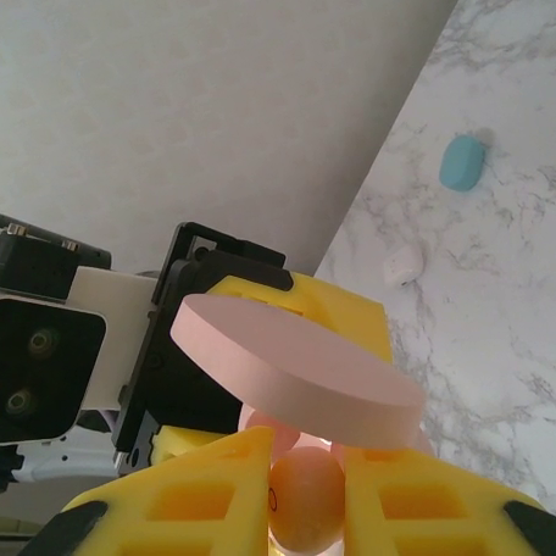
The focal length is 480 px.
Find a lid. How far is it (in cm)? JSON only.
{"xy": [294, 366], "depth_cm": 7.8}
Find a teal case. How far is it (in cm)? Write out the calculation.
Location: (462, 161)
Endpoints: (455, 190), (471, 134)
Apparent size = sqrt((471 - 455)^2 + (190 - 134)^2) = 58 px
Physical size ≈ 6.1 cm
Depth = focal length * physical size / apparent size = 480 * 6.1 / 58 = 50.5 cm
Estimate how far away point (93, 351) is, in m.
0.149
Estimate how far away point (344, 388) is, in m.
0.075
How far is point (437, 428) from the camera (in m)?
0.460
